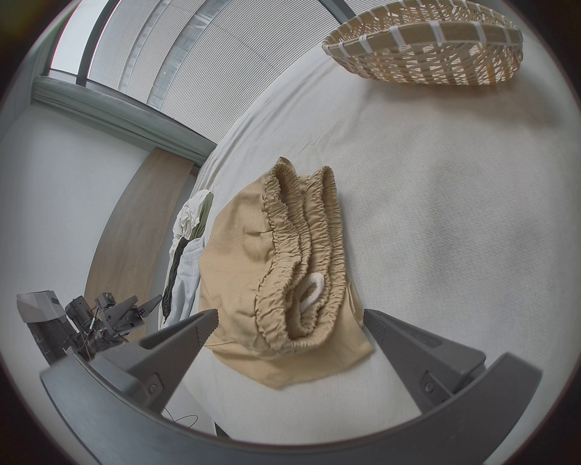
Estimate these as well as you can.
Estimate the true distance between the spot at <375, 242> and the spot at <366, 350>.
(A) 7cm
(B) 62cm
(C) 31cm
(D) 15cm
A
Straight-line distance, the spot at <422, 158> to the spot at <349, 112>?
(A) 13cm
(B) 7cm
A
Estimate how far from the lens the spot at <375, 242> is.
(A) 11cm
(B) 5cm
A
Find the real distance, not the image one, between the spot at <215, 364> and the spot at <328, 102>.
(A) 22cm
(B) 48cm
B
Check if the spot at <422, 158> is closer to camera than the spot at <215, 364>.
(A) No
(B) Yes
B
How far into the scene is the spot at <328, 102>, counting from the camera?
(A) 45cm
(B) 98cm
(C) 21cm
C
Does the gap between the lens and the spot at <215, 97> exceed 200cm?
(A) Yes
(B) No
B
